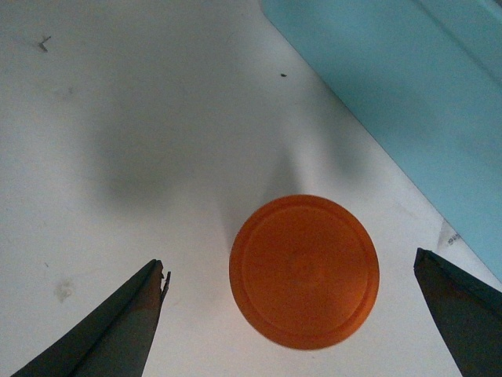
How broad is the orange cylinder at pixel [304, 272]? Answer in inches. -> 1.7
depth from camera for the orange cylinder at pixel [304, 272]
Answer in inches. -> 3.5
